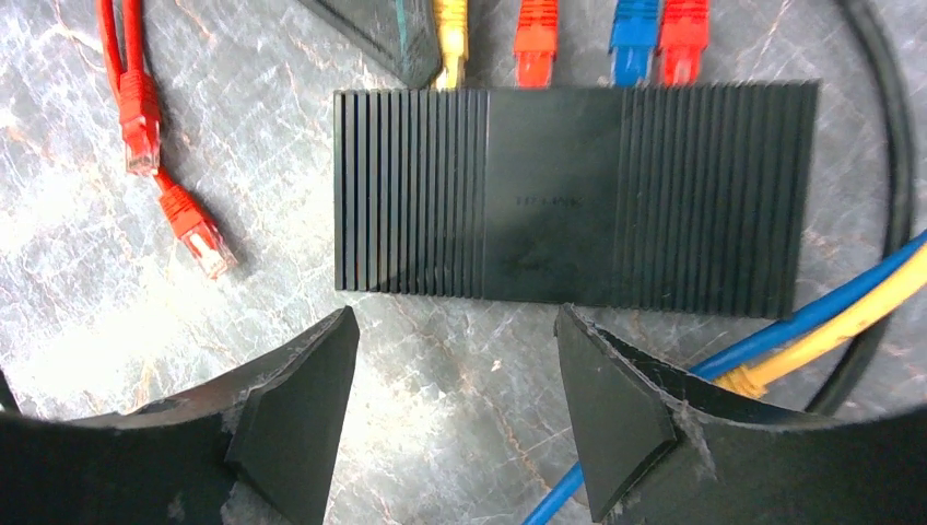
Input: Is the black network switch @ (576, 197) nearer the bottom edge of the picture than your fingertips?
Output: No.
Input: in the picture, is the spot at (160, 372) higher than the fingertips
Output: No.
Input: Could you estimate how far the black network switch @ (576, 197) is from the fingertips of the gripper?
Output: 5.2 cm.
